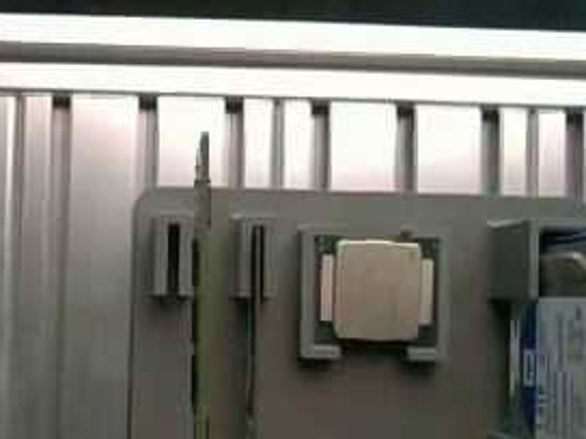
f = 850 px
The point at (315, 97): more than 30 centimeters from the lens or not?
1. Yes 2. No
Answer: 1
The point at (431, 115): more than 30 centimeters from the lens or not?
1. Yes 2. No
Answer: 1
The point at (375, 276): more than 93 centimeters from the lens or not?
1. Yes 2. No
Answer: 2
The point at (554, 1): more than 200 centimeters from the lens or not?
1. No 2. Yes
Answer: 1
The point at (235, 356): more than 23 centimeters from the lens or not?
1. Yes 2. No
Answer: 1
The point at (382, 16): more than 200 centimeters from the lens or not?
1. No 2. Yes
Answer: 1
